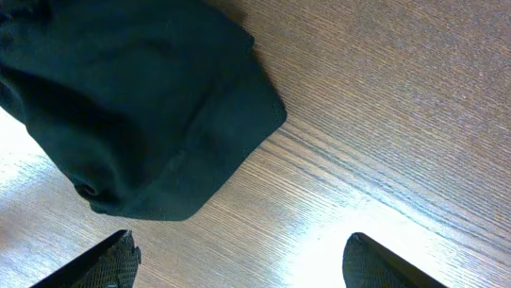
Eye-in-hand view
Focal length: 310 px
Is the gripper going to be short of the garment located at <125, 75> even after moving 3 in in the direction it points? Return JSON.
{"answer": true}

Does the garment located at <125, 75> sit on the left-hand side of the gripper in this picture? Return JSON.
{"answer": true}

